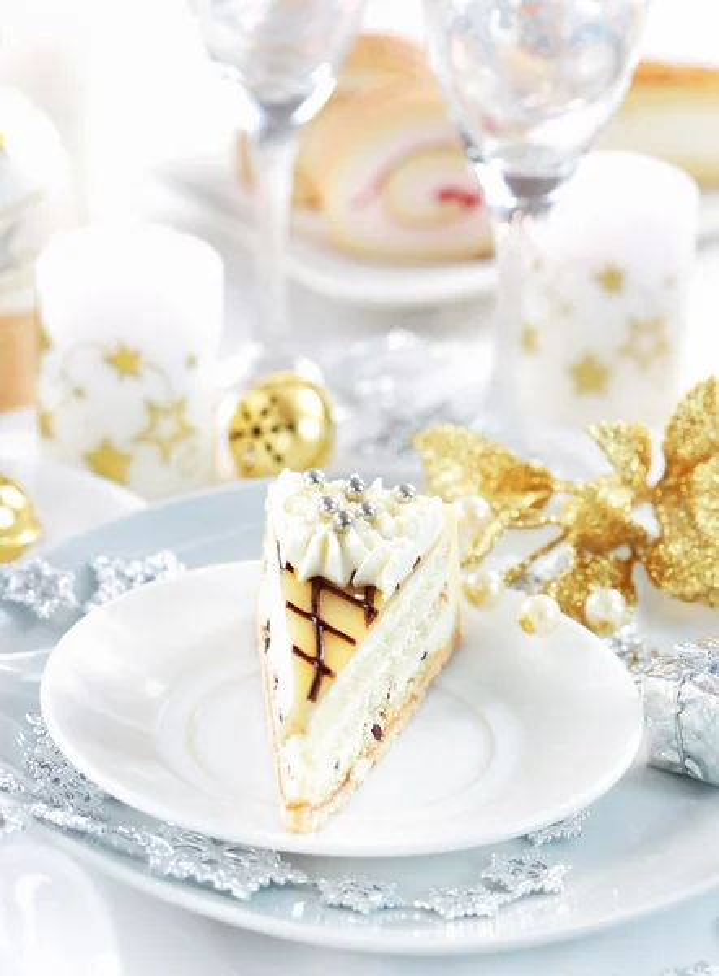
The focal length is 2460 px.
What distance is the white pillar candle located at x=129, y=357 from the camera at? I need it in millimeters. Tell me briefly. About 775mm from the camera.
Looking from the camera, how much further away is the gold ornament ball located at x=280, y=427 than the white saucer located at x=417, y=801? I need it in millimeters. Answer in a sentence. I'd say 186mm.
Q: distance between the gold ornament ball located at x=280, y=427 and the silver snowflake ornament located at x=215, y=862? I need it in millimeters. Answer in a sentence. I'd say 240mm.
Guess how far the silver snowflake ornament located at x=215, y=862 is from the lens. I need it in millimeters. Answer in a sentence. The depth is 577mm.
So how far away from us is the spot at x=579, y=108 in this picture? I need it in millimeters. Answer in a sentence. I'd say 760mm.
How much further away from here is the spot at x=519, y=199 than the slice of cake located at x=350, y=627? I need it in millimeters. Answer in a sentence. The spot at x=519, y=199 is 169mm farther back.
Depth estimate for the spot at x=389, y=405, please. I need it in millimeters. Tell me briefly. Estimated at 854mm.
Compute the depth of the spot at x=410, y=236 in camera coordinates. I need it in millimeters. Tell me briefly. 952mm from the camera.
